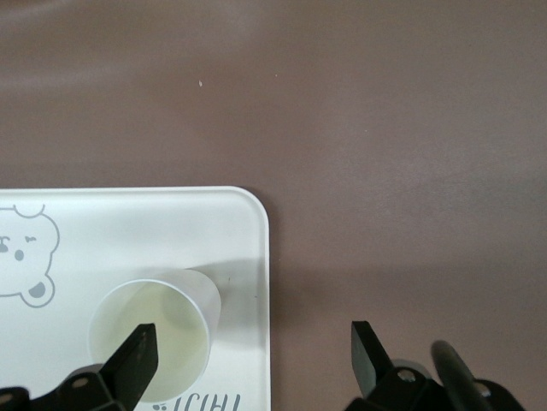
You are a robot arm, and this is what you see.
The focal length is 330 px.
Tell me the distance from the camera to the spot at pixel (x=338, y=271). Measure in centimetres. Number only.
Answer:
27.8
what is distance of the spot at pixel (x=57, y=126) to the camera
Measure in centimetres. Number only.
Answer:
28.8
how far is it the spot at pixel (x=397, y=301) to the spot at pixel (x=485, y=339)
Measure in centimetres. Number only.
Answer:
8.0
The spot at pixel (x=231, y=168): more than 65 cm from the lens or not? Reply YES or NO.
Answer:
NO
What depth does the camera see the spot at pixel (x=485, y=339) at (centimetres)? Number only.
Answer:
27.3
